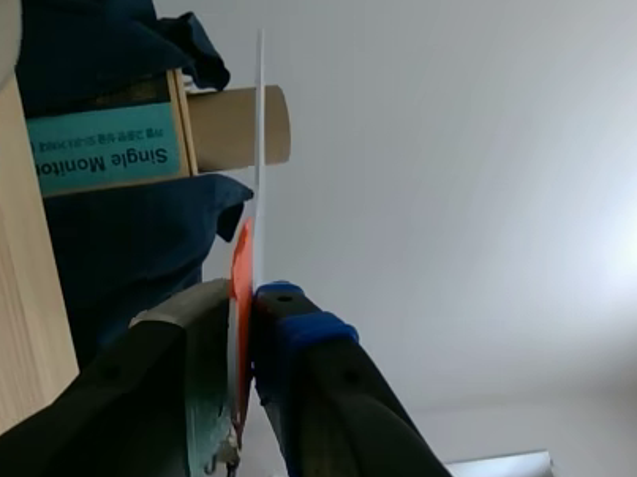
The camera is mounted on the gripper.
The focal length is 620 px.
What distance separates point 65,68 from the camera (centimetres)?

53 centimetres.

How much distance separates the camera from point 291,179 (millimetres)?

1400 millimetres.

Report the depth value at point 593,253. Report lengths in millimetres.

1728 millimetres.

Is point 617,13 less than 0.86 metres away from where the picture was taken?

No.

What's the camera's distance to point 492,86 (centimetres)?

125 centimetres.

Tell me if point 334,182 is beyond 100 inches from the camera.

No.

